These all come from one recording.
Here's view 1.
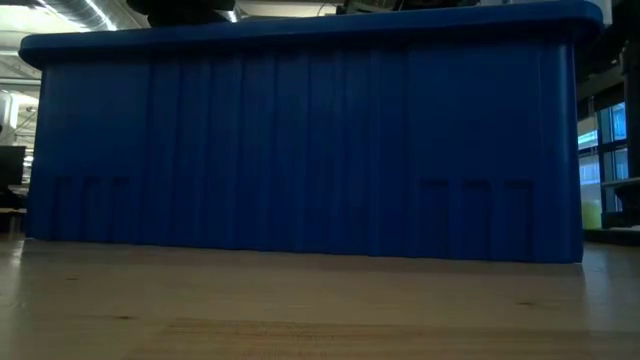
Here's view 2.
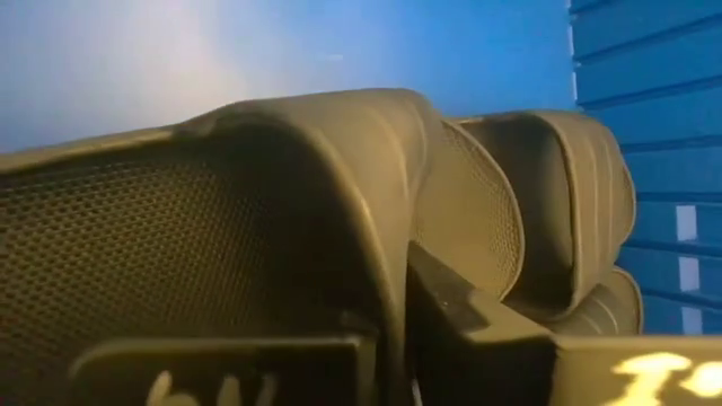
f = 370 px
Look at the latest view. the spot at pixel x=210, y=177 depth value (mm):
86
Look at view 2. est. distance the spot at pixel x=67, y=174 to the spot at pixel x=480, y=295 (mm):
90
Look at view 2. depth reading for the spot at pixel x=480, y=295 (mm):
72
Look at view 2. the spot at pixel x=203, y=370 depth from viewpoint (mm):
34
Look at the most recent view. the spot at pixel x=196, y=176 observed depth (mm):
85
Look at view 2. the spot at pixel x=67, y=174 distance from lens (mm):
77
